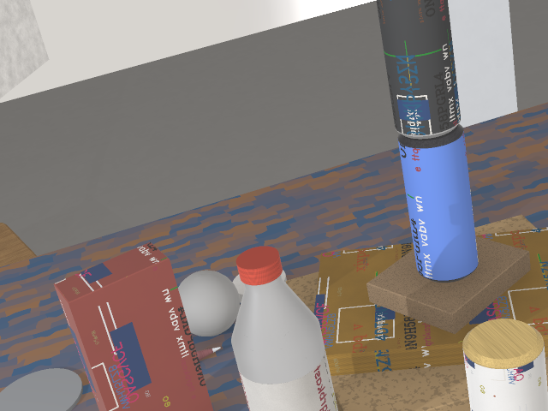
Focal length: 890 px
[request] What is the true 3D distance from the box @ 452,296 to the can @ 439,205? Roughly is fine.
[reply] 3 inches
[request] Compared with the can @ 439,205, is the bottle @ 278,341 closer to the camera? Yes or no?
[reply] Yes
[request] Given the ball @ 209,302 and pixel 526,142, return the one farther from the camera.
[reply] Pixel 526,142
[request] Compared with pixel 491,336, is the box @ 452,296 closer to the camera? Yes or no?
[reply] No
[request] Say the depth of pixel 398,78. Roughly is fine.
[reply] 27 inches
